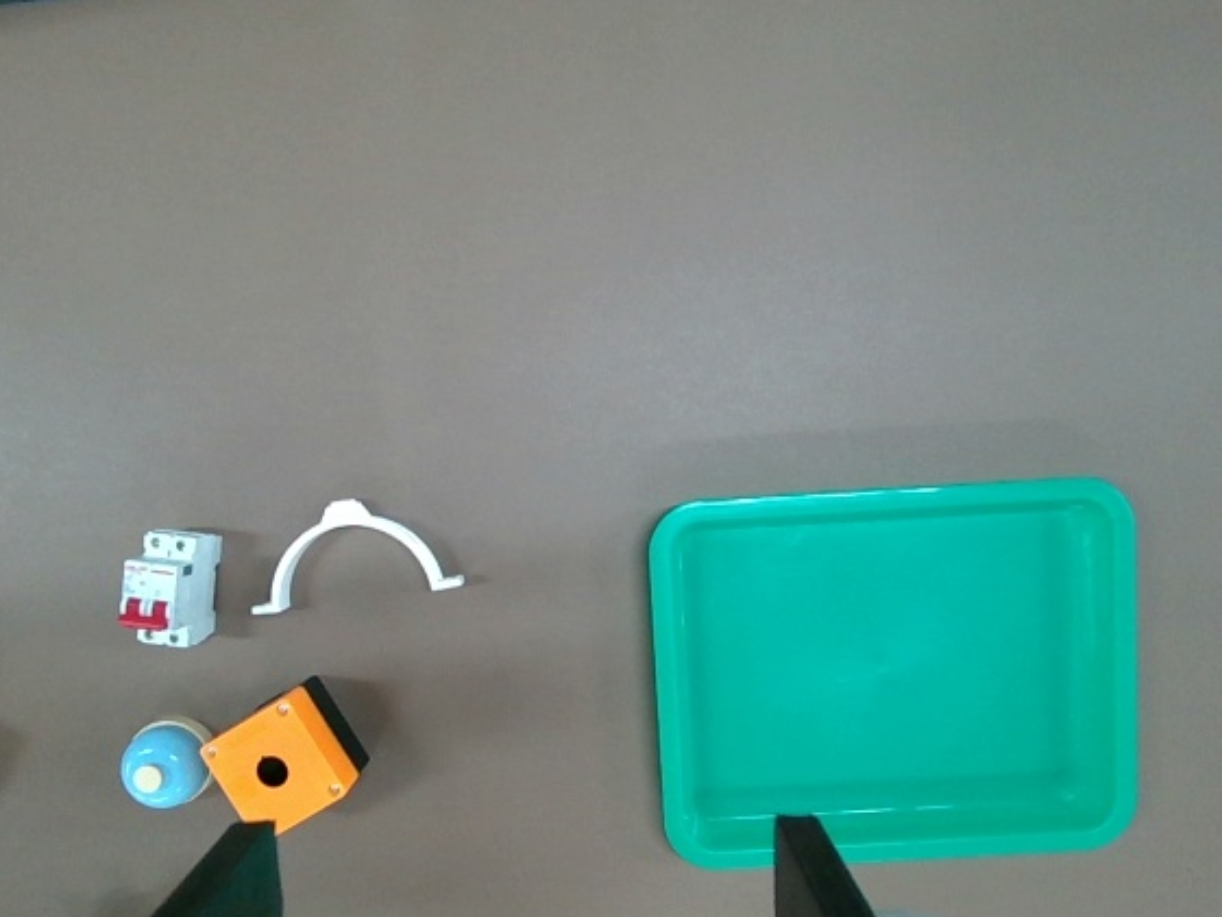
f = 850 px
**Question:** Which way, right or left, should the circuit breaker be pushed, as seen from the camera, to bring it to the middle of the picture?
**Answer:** Right

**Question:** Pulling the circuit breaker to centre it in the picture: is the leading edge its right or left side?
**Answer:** Right

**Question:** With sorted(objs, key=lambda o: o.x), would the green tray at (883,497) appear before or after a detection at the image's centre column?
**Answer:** After

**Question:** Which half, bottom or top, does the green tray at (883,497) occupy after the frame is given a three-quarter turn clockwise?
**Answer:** Top

